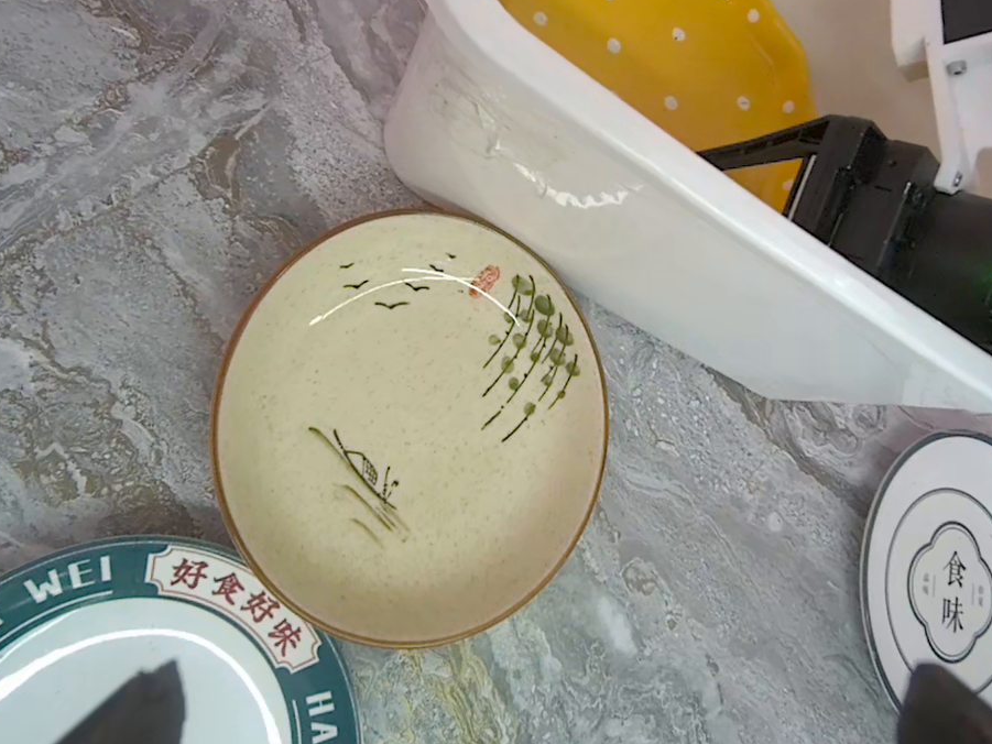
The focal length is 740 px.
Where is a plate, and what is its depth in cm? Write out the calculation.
Pixel: (412, 394)
Endpoints: (214, 429), (606, 429)
Size in the image = 606 - 214 = 392 px
Physical size ≈ 17.6 cm
Distance from the camera = focal length × physical size / size in the image = 740 × 17.6 / 392 = 33.2 cm
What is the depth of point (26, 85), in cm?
31.4
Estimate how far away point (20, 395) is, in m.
0.297
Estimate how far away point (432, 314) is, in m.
0.361
